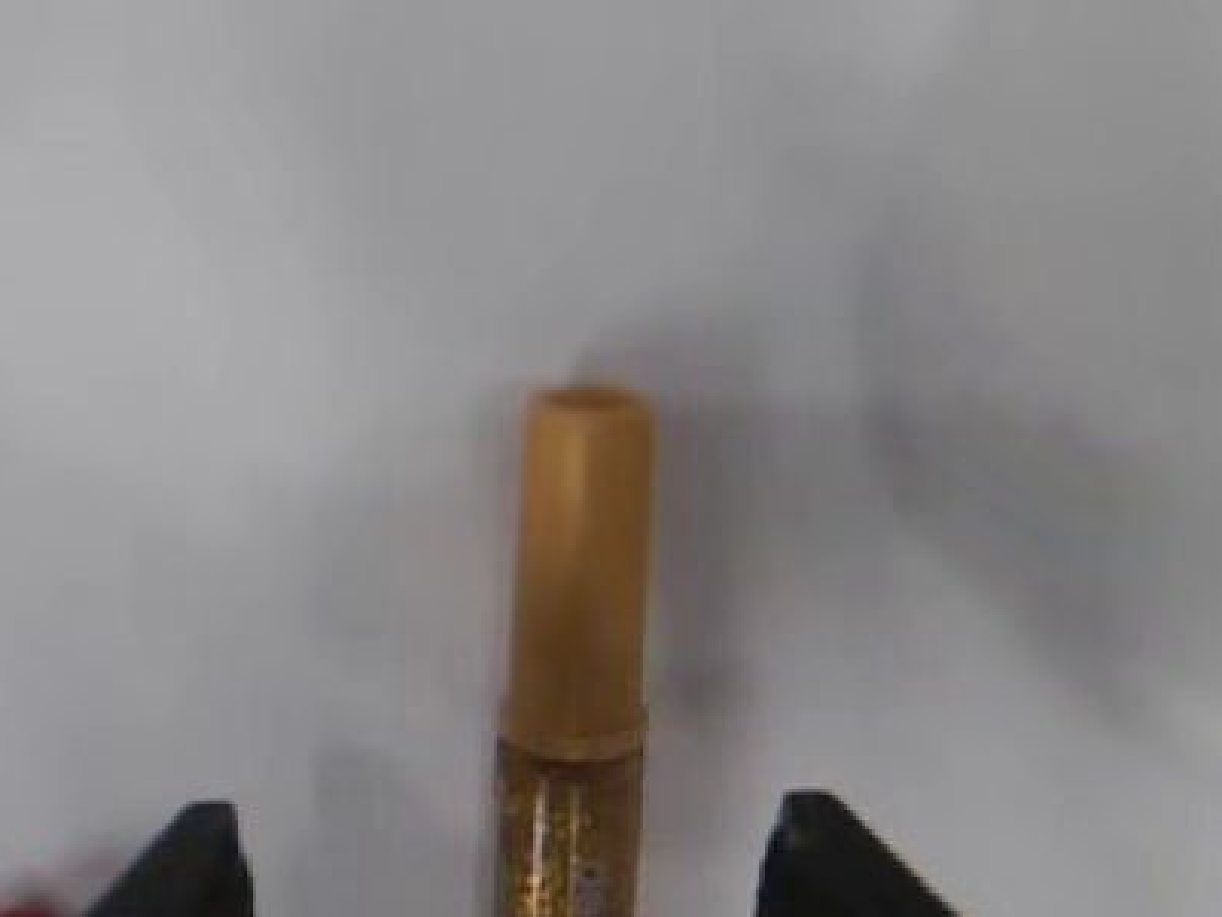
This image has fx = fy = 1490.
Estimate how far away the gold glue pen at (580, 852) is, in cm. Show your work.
Actual size ~ 1.3 cm
Opposite edges: (496, 848), (639, 856)
Apparent size = sqrt((639 - 496)**2 + (856 - 848)**2) = 143 px
Distance from the camera = focal length * actual size / apparent size = 1490 * 1.3 / 143 = 13.5 cm
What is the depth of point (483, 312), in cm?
13.6
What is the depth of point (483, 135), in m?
0.132
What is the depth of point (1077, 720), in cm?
14.8
